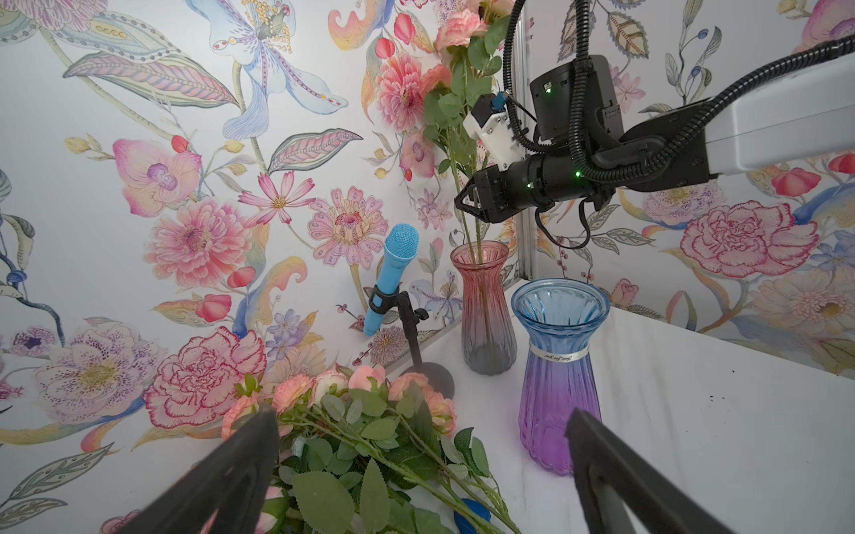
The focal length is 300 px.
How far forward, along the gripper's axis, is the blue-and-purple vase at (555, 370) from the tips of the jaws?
About 18.6 cm along the axis.
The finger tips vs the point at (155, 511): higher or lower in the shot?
In the shot, the finger tips appear higher than the point at (155, 511).
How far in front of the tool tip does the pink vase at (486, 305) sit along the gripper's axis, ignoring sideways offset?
Around 36.0 cm forward.
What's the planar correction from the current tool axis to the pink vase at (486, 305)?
It's 10.7 cm right and 20.7 cm down.
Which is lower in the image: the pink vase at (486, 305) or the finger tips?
In the image, the finger tips appear lower than the pink vase at (486, 305).
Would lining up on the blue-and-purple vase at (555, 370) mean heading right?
yes
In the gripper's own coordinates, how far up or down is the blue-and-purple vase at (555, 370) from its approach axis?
Move the gripper 16.8 cm down.
